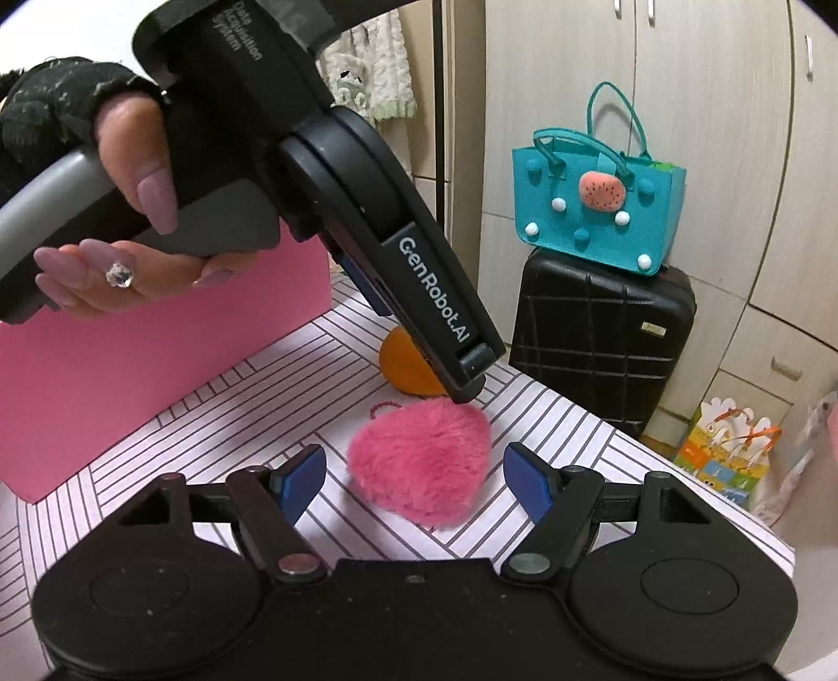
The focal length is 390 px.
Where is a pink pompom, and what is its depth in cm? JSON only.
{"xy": [420, 462], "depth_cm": 15.5}
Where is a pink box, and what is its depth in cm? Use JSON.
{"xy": [79, 386], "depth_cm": 16.0}
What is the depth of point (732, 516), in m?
0.15
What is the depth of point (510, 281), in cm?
100.5
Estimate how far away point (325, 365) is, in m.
0.25
